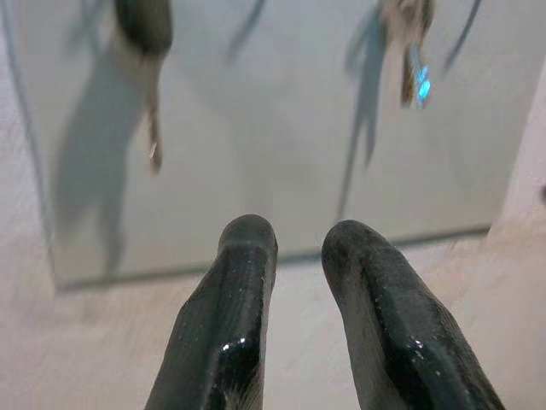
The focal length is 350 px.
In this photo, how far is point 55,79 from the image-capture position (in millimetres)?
135

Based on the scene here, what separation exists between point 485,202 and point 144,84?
241 mm

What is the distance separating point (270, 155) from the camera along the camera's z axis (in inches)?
6.97

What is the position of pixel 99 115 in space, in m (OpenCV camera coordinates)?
(-0.078, -0.038, 0.144)

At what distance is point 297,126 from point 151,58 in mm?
76

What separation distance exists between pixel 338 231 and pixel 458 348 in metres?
0.045

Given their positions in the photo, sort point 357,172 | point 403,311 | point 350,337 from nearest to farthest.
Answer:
1. point 403,311
2. point 350,337
3. point 357,172

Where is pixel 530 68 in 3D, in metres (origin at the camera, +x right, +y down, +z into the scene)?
(0.162, -0.087, 0.217)

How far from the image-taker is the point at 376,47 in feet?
0.579

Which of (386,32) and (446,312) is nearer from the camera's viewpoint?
(446,312)

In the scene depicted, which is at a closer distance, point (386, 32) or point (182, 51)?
point (182, 51)

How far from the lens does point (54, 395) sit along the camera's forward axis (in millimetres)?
188

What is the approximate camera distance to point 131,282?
0.179 metres

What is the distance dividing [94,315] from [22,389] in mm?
58

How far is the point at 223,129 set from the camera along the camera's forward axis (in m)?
0.164

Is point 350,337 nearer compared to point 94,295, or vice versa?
point 350,337

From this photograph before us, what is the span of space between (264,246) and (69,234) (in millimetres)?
124

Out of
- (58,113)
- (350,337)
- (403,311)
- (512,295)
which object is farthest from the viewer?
(512,295)

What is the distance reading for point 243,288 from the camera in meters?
0.065

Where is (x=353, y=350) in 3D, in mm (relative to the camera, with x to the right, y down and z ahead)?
(18, 36, 82)

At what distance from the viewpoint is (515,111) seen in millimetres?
226

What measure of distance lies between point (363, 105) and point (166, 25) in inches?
4.21

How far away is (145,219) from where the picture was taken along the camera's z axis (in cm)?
16.7
